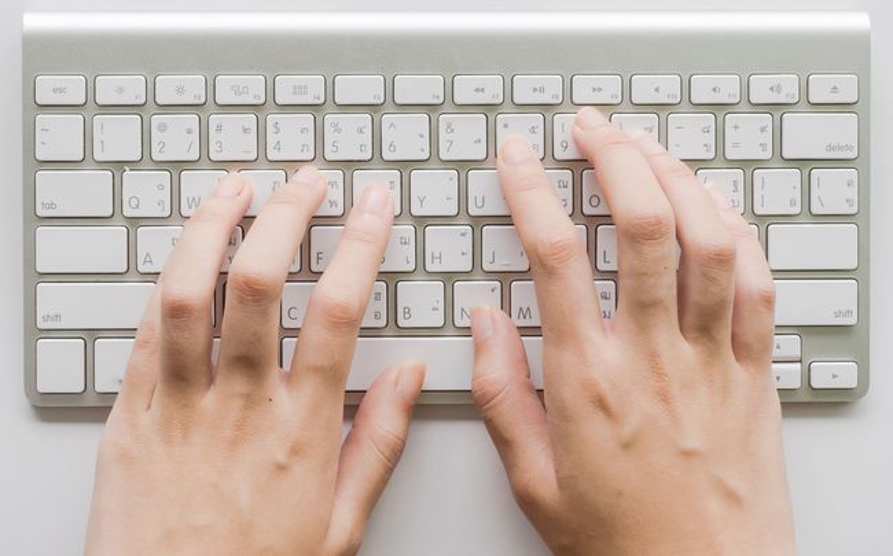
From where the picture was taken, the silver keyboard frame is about 16.2 inches away.
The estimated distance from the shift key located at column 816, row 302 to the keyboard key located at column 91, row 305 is 9.6 inches.
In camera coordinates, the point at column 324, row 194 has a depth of 16.0 inches.
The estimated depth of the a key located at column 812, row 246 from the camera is 16.3 inches.
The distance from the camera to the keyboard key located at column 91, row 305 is 16.3 inches.
